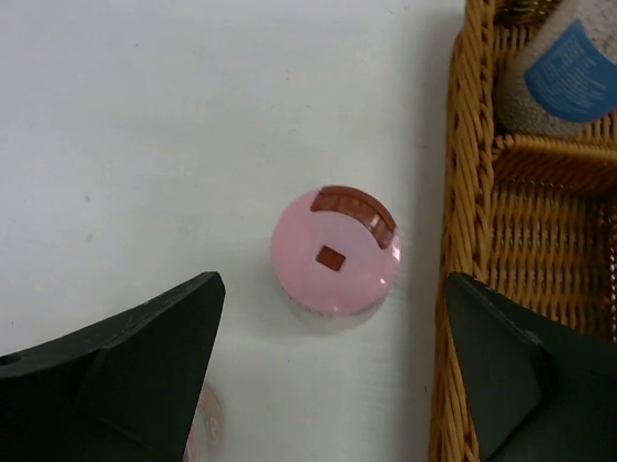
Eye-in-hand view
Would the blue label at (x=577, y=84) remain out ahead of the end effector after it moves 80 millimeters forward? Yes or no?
Yes.
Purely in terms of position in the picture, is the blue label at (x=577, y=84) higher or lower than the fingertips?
Higher.
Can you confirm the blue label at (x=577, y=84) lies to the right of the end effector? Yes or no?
Yes.
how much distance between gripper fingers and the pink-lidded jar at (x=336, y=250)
Approximately 0.011 meters.
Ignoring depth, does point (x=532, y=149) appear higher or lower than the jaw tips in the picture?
Higher.
